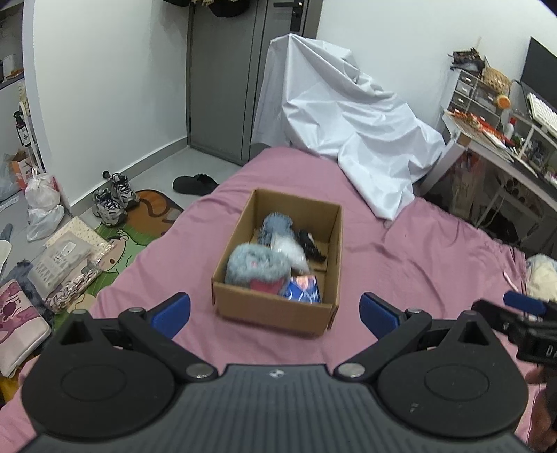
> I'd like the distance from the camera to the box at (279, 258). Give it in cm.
The box at (279, 258) sits about 34.3 cm away.
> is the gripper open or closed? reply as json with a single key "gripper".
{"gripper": "open"}
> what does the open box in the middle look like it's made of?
it looks like it's made of brown cardboard.
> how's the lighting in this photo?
the room is brightly and fairly evenly lit, so most things are easy to see.
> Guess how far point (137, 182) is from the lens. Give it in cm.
Maybe 128.1 cm.
